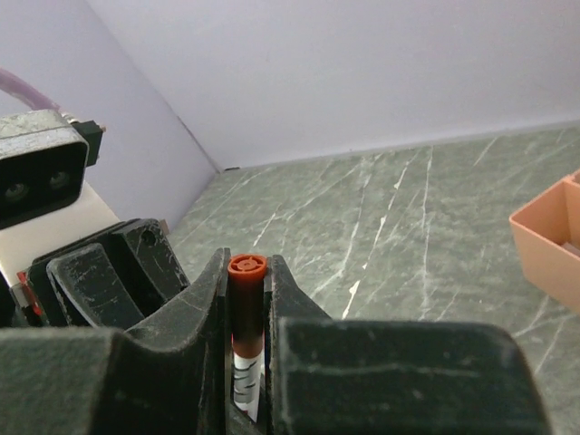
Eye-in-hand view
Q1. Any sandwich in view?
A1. no

